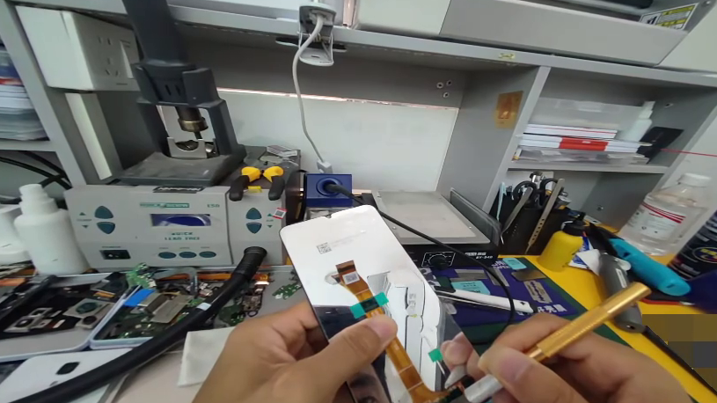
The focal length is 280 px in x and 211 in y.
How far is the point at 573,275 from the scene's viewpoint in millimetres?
383

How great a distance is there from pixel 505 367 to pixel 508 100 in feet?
1.275

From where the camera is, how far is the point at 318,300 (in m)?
0.175

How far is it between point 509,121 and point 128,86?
46.8cm

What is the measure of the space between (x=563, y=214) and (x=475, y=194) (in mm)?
131

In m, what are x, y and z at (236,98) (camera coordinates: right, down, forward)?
(-0.204, -0.228, 0.468)

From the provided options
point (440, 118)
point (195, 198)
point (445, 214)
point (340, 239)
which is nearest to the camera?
point (340, 239)

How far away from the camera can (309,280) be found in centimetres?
18.2

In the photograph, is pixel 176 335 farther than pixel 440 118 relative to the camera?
No

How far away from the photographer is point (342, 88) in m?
0.453

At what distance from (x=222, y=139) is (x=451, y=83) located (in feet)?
1.291

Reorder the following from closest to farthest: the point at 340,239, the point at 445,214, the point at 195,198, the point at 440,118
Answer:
1. the point at 340,239
2. the point at 195,198
3. the point at 445,214
4. the point at 440,118

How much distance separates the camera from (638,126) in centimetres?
44.3

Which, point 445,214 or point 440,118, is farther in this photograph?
point 440,118

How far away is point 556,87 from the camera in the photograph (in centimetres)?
44.1

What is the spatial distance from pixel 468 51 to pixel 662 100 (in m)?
0.415

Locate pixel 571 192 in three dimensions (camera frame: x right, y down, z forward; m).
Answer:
(0.472, -0.027, 0.591)

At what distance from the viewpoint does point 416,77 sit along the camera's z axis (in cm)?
44.5

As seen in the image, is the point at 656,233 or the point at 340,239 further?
the point at 656,233

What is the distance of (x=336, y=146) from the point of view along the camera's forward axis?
1.782ft

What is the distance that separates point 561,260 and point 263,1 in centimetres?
52.9

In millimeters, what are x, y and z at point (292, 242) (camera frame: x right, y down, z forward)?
(-44, 36, 196)

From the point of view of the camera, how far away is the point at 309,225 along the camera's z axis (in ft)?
0.669
